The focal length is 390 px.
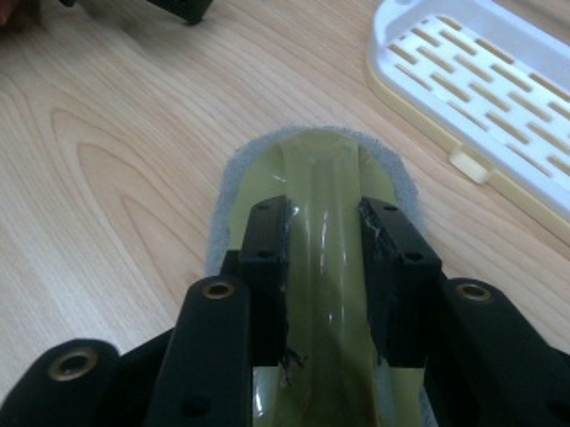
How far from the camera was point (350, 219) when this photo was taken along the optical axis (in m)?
0.099

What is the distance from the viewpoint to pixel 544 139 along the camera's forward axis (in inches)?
6.65

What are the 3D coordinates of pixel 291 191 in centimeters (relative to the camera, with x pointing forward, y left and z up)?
(10.2, -0.2, 0.6)

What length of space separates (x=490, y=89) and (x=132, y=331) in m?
0.189

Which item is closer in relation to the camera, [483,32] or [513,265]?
[513,265]

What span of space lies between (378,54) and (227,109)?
7.7 cm

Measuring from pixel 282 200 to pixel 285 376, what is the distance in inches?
1.73

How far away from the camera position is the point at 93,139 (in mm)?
185

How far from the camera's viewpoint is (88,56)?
0.209 meters

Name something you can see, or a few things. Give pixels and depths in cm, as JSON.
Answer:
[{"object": "raised handle", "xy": [321, 178], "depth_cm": 10.3}]

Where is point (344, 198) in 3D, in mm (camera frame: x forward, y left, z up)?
(101, -16, 4)

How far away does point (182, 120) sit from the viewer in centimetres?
19.0

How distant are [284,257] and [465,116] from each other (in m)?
0.135

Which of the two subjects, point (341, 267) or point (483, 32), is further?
point (483, 32)

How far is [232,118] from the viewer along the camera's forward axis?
0.623ft

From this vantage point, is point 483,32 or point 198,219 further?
point 483,32

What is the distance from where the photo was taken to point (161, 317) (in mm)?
148

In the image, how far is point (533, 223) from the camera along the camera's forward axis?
0.542 ft
